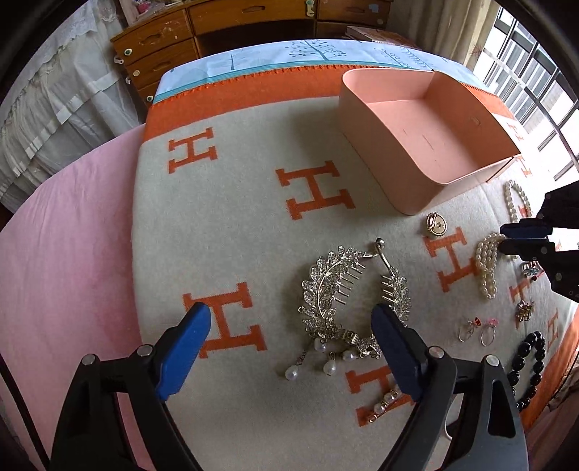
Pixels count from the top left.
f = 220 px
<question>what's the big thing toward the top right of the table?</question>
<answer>an open pink box</answer>
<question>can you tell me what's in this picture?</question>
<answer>a robot gripper is over a cloth-covered table with various pieces of jewellery and an open container on it.</answer>
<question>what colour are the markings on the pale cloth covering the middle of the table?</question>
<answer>orange or rust</answer>
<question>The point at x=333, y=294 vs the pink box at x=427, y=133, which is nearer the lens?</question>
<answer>The point at x=333, y=294</answer>
